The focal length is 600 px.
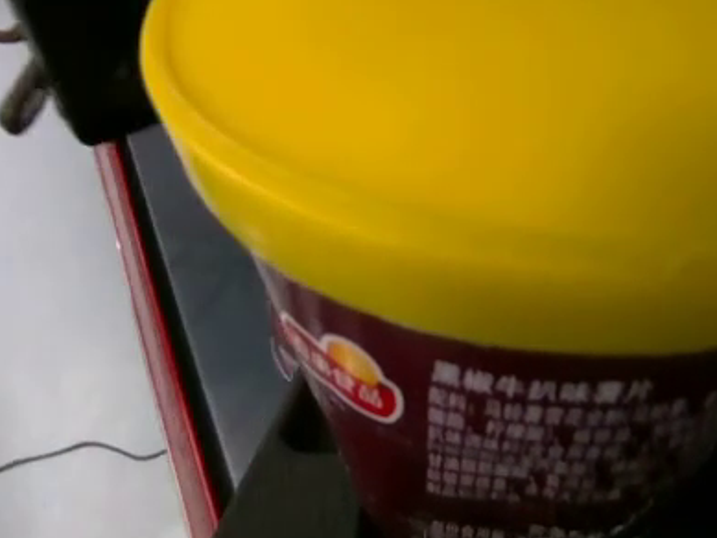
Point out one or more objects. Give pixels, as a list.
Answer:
- yellow lid (575, 128)

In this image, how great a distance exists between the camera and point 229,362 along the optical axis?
310mm

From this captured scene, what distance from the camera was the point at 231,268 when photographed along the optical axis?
0.35m

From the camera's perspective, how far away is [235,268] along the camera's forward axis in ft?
1.14

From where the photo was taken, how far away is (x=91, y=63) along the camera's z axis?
172mm

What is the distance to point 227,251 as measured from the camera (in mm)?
357

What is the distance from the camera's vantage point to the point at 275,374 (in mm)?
301
